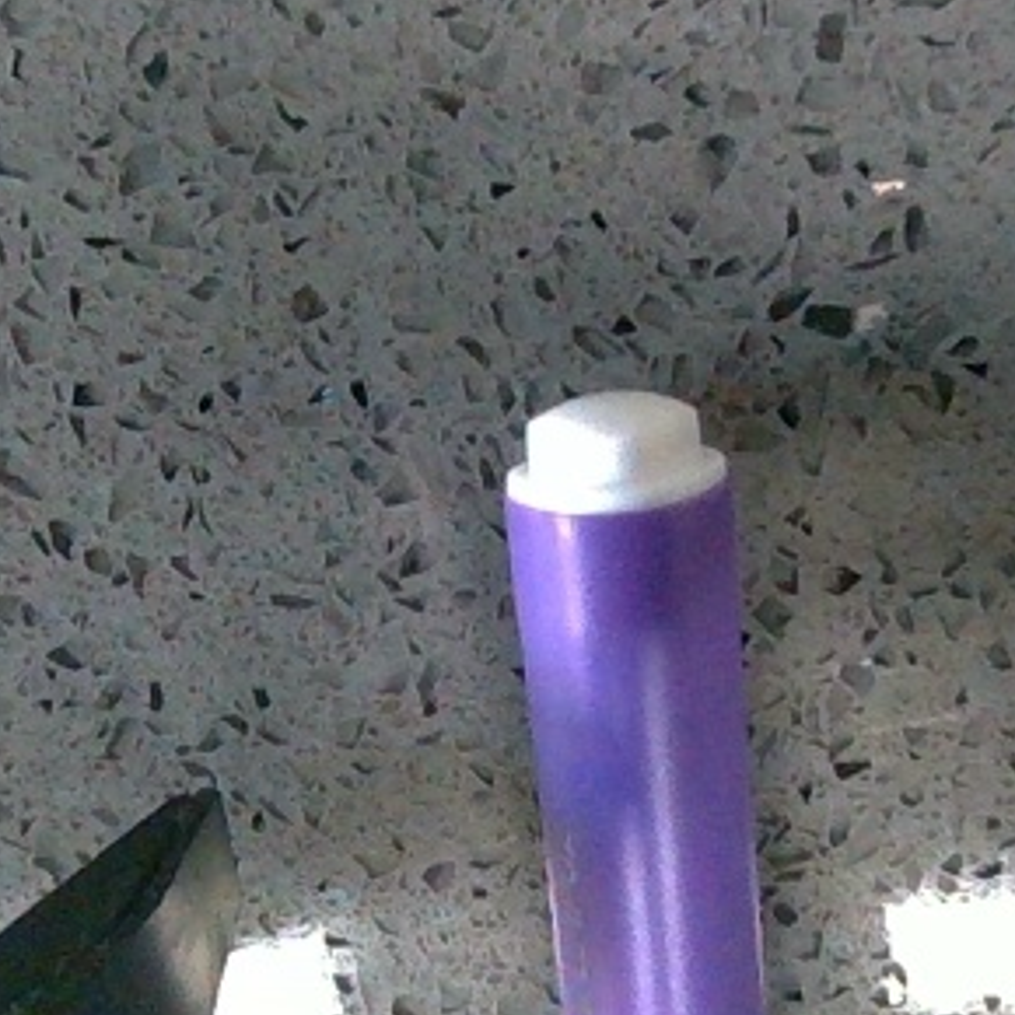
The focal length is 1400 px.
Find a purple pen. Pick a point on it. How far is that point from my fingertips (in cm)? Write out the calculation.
Where the fingertips would meet: pixel (772, 840), depth ≈ 10.2 cm
Purple pen: pixel (624, 509), depth ≈ 9.2 cm
Ahead = object depth - fingertip depth = 9.2 - 10.2 = -1.0 cm
Right of the fingertips ≈ -1.1 cm
Down from the fingertips ≈ -2.4 cm
Straight-line distance = √(ahead² + right² + down²) = √((-1.0)² + (-1.1)² + (-2.4)²) = 2.8 cm
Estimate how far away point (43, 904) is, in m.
0.086
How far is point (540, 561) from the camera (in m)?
0.095
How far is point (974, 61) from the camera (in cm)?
9.9
